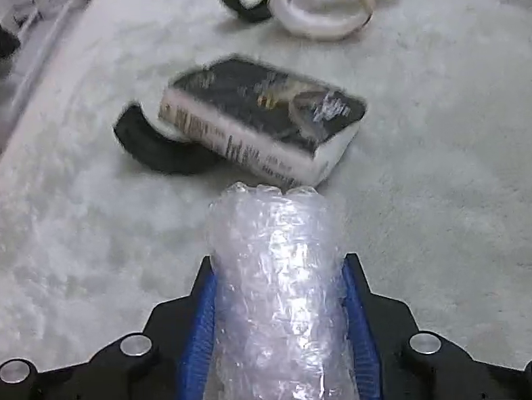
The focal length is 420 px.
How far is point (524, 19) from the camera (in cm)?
21.9
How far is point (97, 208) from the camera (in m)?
0.177
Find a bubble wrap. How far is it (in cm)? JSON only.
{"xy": [282, 326], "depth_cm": 9.1}
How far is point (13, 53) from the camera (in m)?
0.617
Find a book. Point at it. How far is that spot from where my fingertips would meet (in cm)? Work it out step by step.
Where the fingertips would meet: at (283, 271), depth: about 12.9 cm
Book: at (279, 124), depth: about 15.1 cm
Forward = object depth - fingertip depth = 15.1 - 12.9 = 2.2 cm
Right of the fingertips: about -0.1 cm
Down from the fingertips: about -4.8 cm
Straight-line distance = sqrt(forward^2 + right^2 + down^2) = sqrt(2.2^2 + (-0.1)^2 + (-4.8)^2) = 5.3 cm
